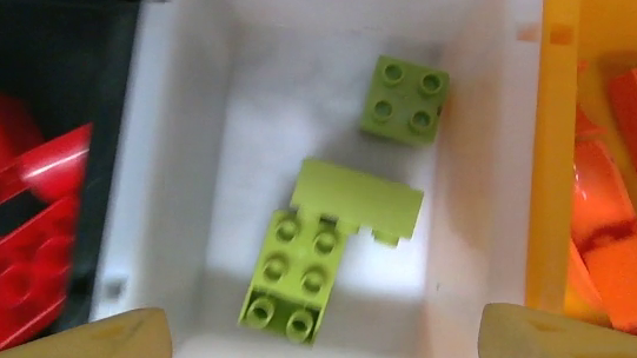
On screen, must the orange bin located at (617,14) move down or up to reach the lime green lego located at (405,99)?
down
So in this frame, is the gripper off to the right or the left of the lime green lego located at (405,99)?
left
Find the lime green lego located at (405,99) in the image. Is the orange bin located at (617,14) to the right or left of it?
right
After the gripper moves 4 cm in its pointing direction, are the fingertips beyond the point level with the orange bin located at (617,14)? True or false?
false
